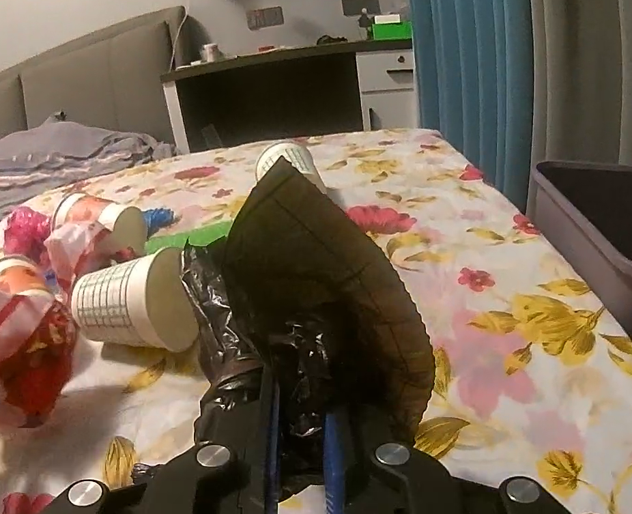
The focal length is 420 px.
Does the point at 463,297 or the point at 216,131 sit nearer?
the point at 463,297

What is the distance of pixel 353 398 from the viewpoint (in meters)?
0.099

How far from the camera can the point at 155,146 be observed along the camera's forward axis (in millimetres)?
1549

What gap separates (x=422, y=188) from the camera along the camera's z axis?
0.465 metres

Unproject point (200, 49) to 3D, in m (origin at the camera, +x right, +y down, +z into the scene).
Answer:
(-0.548, -1.015, 1.822)

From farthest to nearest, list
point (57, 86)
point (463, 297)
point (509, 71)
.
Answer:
point (57, 86), point (509, 71), point (463, 297)

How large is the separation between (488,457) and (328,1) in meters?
2.063

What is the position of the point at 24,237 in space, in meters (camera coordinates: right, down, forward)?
(-0.296, -0.023, 0.355)

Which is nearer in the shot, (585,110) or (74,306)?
(74,306)

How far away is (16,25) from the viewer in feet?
5.422

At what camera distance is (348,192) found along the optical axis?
18.87 inches

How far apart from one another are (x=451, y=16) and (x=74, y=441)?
111.4cm

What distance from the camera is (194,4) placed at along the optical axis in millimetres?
1733

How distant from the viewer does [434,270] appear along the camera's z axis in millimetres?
316

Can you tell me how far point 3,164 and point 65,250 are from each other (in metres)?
1.723

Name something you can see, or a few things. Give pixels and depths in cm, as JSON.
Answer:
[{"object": "white gridded cup", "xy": [135, 304], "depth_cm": 23.0}, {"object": "crumpled black plastic bag", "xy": [302, 373], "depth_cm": 10.0}]

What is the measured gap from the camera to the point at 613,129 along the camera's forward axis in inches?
17.36

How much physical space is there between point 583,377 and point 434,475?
0.189 m
